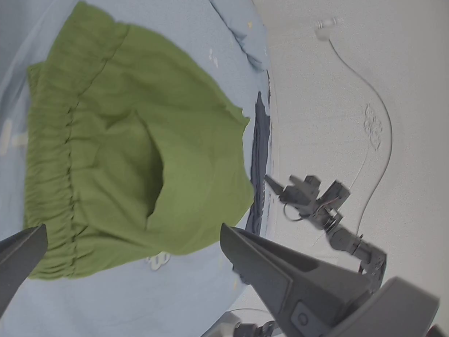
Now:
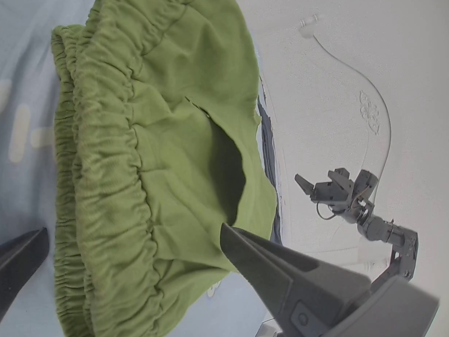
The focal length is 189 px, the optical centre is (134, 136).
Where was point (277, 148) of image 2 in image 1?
[274, 147]
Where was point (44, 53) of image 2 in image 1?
[22, 83]
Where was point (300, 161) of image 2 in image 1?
[295, 163]
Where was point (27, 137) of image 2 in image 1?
[8, 141]
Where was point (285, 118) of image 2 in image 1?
[287, 118]
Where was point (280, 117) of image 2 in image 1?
[282, 117]
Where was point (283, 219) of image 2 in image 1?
[268, 217]
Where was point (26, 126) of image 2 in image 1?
[8, 134]
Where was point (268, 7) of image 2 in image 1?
[289, 2]
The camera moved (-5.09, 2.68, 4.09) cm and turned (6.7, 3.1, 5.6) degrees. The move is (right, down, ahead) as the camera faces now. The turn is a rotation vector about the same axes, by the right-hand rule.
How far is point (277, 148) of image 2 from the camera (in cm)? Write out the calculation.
In image 1: (274, 147)
Lens distortion: too large to triangulate
Depth by eye ≈ 85.9 cm
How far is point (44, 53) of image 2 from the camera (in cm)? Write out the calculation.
In image 1: (22, 83)
Lens distortion: too large to triangulate
Depth by eye ≈ 9.2 cm
